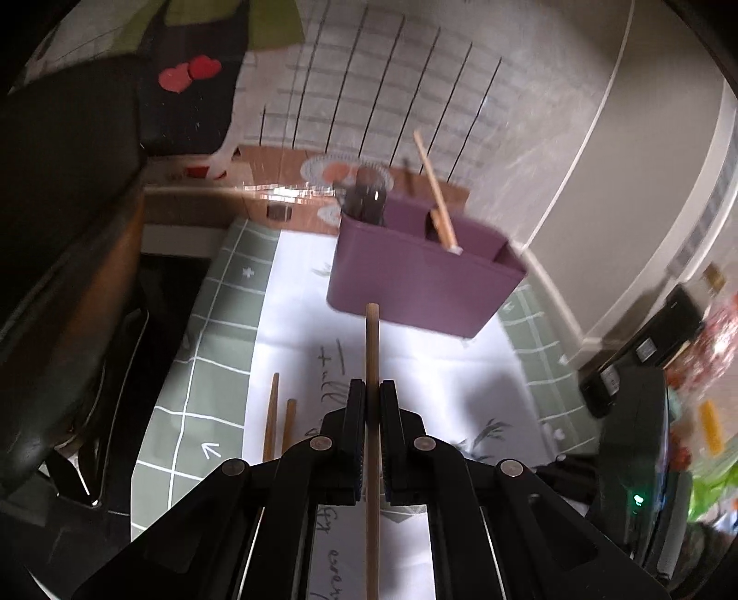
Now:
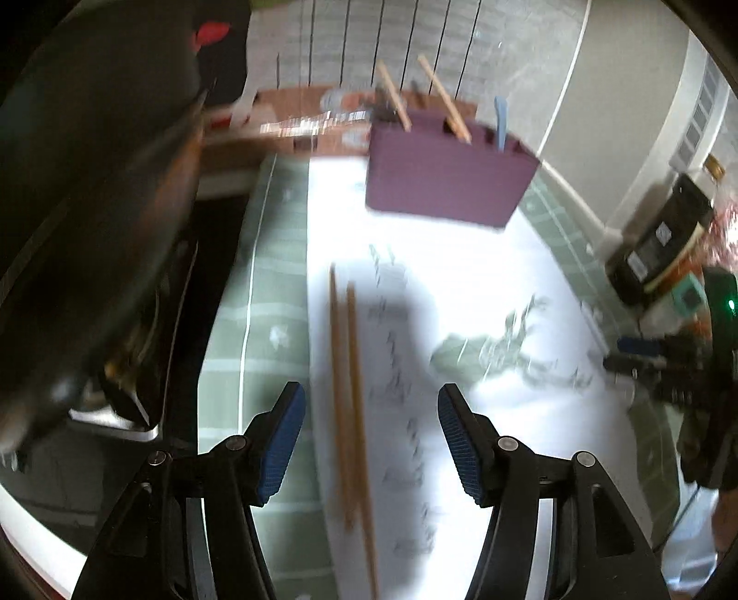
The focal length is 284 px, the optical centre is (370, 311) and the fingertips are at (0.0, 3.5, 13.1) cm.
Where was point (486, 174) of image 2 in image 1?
[463, 282]
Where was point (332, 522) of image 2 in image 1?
out of view
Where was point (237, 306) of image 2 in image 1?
[173, 410]
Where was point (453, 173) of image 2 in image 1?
[425, 282]
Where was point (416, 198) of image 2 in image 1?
[381, 301]
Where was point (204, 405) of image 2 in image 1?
[135, 508]
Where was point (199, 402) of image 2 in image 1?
[132, 503]
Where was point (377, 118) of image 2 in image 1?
[348, 213]
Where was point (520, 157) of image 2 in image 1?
[503, 267]
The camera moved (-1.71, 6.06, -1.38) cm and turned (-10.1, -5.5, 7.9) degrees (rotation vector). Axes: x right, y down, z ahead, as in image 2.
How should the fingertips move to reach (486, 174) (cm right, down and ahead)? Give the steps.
Same point in image 1: (463, 282)
Lens distortion: too large to triangulate
Depth by eye ≈ 25.5 cm
Right of the camera ≈ 12.2 cm
Down from the camera ≈ -14.4 cm
Offset = (right, down, depth) − fingertips = (12.2, -14.4, 25.5) − (0.0, 3.5, 13.1) = (12.2, -17.9, 12.4) cm
Between the fingers? no
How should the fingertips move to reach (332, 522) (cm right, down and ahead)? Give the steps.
Same point in image 1: out of view, so can't triangulate
Depth by eye ≈ 13.8 cm
Right of the camera ≈ -2.3 cm
Down from the camera ≈ 13.0 cm
Offset = (right, down, depth) − fingertips = (-2.3, 13.0, 13.8) − (0.0, 3.5, 13.1) = (-2.3, 9.5, 0.7) cm
Between the fingers? no
